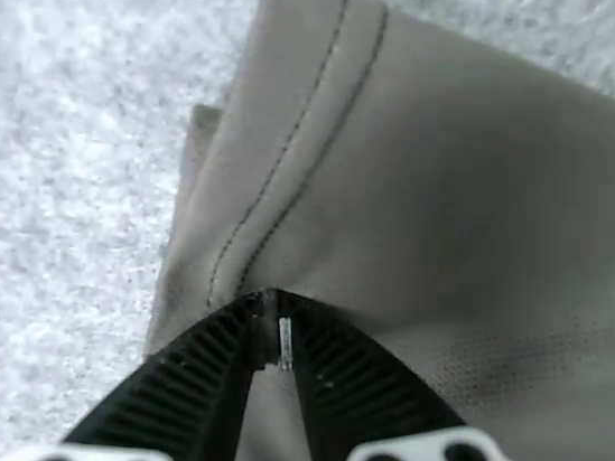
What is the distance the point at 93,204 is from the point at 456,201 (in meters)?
0.07

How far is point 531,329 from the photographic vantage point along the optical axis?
117 mm

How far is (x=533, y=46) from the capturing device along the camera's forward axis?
8.7 cm

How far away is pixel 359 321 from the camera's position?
11.5 centimetres

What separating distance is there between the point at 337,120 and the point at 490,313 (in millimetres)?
57

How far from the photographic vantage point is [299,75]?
0.09 metres

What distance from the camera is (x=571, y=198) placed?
102 millimetres

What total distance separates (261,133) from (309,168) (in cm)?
1.1

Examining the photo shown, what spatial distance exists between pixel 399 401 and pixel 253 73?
63 millimetres

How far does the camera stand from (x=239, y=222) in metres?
0.10

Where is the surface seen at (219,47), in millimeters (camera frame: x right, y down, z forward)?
(-15, -31, 85)

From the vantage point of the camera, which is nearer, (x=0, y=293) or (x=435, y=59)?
(x=435, y=59)

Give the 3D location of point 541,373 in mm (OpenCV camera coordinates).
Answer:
(54, 33, 121)

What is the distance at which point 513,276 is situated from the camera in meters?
0.11

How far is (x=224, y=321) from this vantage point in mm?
107

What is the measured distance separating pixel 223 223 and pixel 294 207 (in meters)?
0.01

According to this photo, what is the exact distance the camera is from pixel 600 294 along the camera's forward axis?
112 mm

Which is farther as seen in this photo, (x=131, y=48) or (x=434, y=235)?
(x=434, y=235)

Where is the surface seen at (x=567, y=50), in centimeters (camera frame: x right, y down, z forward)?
(4.4, -3.1, 8.7)

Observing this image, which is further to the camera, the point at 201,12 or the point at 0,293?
the point at 0,293
